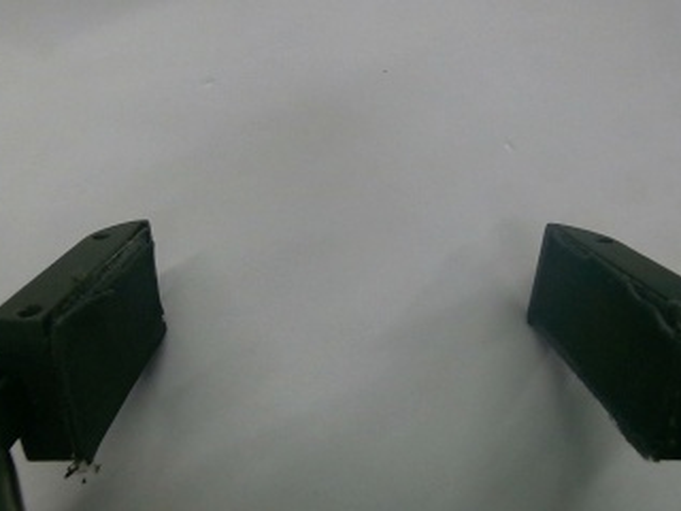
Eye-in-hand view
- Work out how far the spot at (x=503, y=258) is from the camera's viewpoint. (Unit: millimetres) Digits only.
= 110
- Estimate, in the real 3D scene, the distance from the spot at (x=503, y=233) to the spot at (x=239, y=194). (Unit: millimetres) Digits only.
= 65
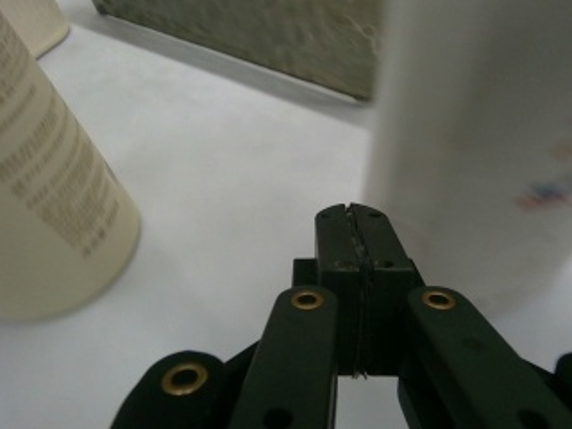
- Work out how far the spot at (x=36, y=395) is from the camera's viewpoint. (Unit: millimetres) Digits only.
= 159
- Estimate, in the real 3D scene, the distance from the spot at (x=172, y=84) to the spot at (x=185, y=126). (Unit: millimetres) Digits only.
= 44
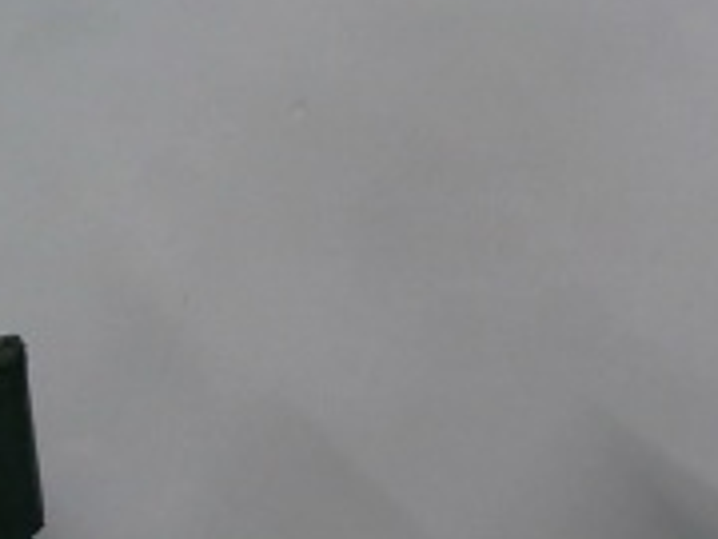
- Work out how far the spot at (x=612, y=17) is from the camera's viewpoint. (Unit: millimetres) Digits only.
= 154
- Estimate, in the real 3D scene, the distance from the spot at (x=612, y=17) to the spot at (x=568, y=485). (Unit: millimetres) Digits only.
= 84
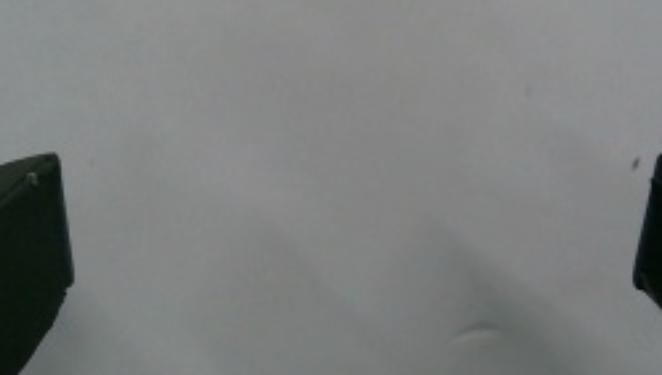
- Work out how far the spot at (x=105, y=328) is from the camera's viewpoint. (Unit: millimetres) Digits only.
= 118
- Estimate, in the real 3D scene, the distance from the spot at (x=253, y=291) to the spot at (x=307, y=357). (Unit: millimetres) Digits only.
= 17
